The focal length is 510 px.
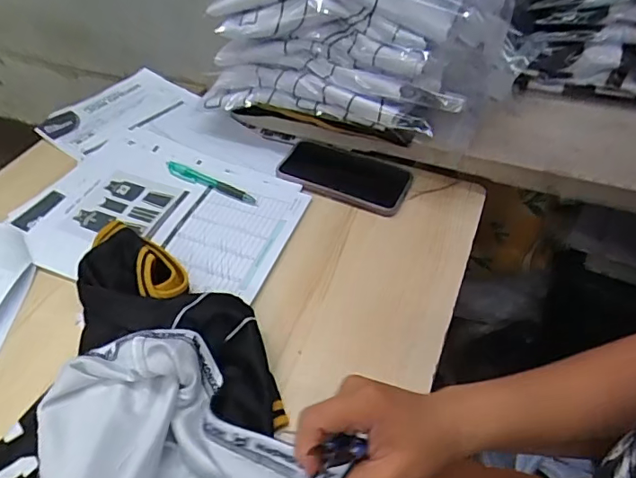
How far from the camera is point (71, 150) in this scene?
70.5cm

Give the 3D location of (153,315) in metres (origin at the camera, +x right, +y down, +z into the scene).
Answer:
(-0.157, 0.073, 0.484)

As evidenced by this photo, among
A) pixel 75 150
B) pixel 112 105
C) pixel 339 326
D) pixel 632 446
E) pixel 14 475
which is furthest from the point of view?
pixel 112 105

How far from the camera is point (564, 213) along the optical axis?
868 millimetres

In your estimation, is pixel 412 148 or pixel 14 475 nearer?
pixel 14 475

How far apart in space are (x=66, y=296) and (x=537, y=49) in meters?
0.64

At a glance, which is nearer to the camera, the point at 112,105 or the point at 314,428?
the point at 314,428

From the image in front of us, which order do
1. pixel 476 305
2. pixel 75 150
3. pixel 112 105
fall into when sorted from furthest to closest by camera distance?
pixel 476 305 → pixel 112 105 → pixel 75 150

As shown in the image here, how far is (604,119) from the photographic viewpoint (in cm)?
66.0

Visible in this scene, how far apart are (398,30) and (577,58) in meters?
0.27

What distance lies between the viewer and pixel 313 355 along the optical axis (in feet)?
1.63

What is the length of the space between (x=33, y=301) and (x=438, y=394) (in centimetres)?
42.6

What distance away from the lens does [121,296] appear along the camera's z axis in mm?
492

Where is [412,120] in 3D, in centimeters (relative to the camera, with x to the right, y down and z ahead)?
(11.0, -13.7, 58.7)

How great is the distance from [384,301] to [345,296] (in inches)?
1.62

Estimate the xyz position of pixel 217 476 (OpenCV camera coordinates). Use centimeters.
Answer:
(-7.6, 18.1, 38.7)

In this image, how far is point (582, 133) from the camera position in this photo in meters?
0.65

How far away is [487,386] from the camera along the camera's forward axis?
0.38 meters

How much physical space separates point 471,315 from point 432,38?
584 millimetres

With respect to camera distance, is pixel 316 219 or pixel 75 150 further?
pixel 75 150

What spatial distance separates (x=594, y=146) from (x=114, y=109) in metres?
0.68

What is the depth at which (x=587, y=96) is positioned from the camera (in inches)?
26.98

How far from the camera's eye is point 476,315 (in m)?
0.98
